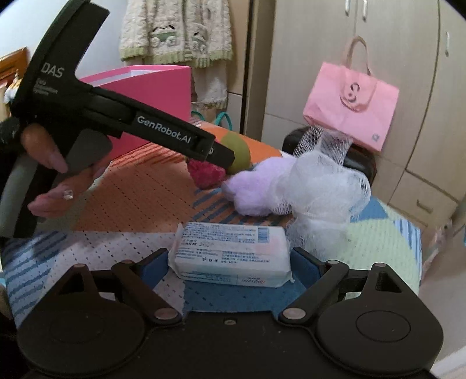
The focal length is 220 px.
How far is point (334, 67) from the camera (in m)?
0.630
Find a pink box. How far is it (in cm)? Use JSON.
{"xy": [162, 87], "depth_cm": 28.6}
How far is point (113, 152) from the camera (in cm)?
27.2
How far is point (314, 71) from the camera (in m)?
0.728
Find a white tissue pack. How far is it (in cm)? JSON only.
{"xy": [251, 255], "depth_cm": 14.2}
